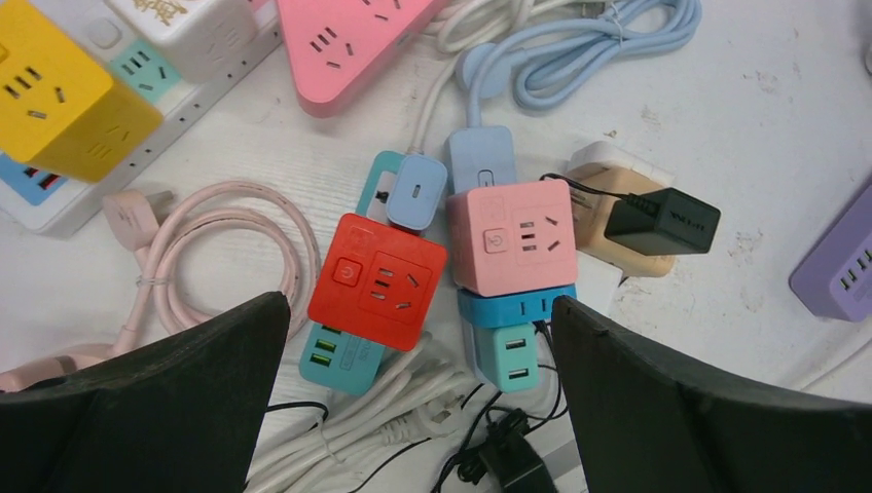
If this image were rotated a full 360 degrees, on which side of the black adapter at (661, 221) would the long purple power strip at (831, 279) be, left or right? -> right
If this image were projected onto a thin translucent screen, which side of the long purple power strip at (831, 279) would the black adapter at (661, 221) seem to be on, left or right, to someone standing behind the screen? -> right
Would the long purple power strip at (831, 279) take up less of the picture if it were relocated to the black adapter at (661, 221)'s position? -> no
